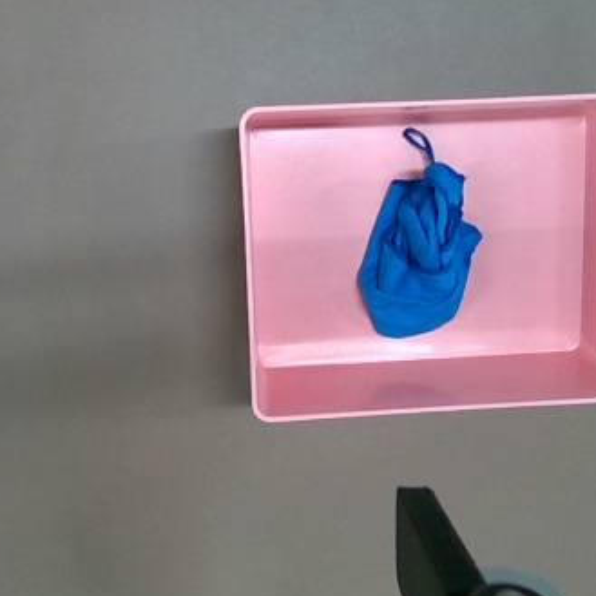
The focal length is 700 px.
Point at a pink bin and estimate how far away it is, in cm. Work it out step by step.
Position in the image: (555, 325)
Opposite edges: (453, 101), (465, 407)
Span in pixels = sqrt((465 - 453)^2 + (407 - 101)^2) = 306 px
Real span ≈ 25.0 cm
Distance = focal length * real span / span in pixels = 700 * 25.0 / 306 = 57.2 cm
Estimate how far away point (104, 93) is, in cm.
59.4
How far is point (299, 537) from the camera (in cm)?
66.3
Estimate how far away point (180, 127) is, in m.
0.600
